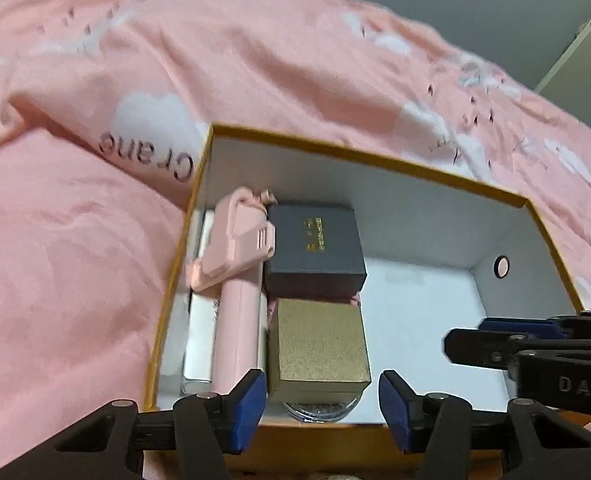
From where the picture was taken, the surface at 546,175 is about 60.6 centimeters away.
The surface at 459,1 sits 148.5 centimeters from the camera.
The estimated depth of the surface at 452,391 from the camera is 29.7 centimeters.
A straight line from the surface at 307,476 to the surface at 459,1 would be 197.6 centimeters long.
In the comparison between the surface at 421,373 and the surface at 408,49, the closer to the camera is the surface at 421,373.
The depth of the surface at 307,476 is 20.6 centimeters.
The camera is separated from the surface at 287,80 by 38.3 centimeters.
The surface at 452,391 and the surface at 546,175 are 51.7 centimeters apart.
